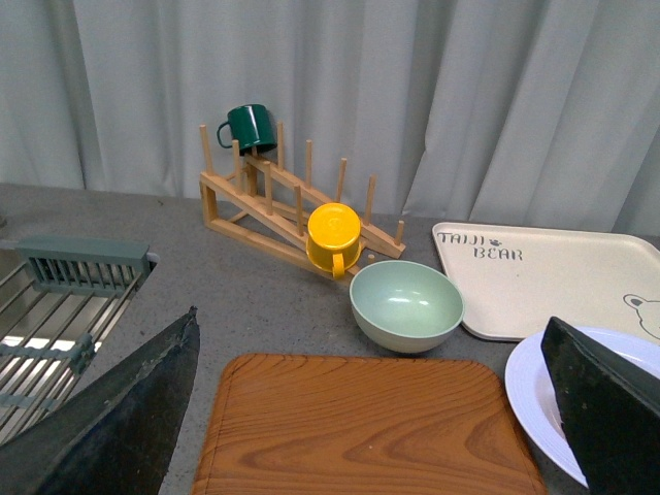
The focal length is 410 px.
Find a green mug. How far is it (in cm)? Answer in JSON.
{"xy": [250, 126], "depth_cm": 67.8}
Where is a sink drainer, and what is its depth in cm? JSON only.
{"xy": [62, 299], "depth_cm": 62.7}
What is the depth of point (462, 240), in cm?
71.8
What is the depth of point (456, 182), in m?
0.745
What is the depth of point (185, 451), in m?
0.373
